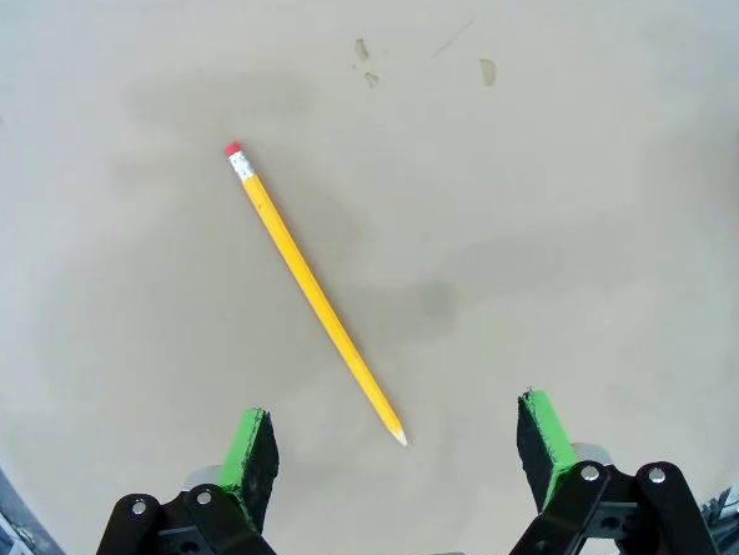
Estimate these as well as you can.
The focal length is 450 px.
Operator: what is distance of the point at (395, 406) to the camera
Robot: 9 inches
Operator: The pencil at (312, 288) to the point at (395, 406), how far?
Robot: 3 inches
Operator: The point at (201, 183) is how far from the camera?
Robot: 8 inches
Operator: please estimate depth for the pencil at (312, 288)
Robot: 8 inches
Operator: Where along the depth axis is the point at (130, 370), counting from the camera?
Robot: 9 inches
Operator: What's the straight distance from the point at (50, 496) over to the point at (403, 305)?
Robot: 11 inches
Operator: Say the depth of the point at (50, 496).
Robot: 9 inches
